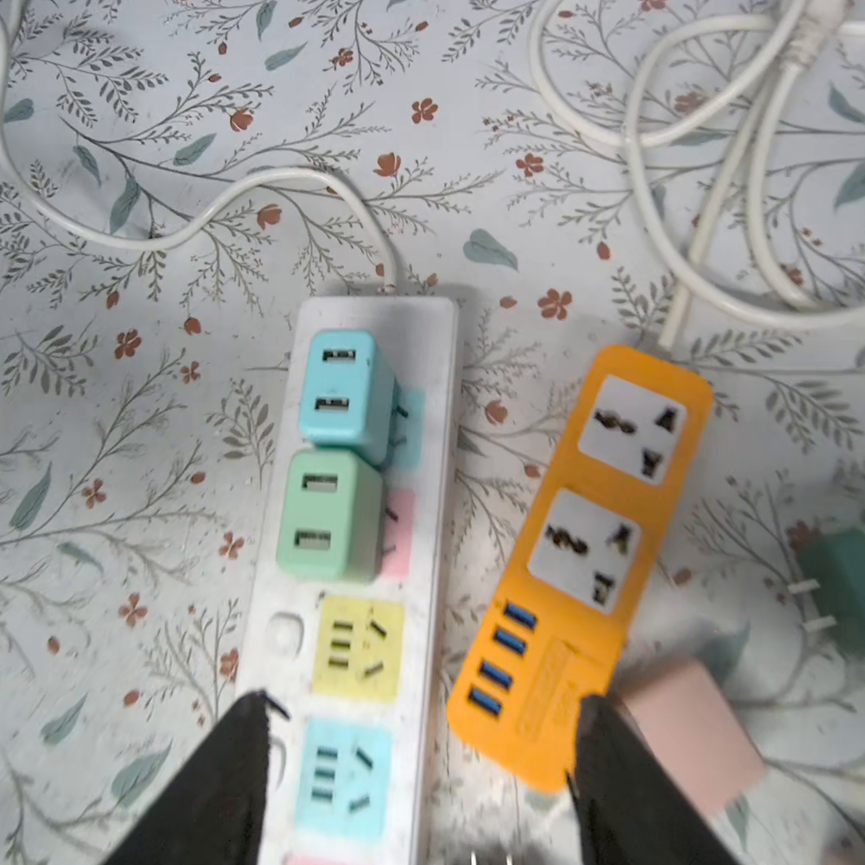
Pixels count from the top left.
[request] If a robot correctly reported which side of the teal cube-shaped plastic plug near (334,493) the orange plastic power strip near (584,555) is on, what did it report, right or left?
A. left
B. right
[reply] B
[request] Held up as a printed transparency and seen from its printed side, which side of the teal cube-shaped plastic plug would the orange plastic power strip near (584,555) be on, left or right?
A. right
B. left
[reply] A
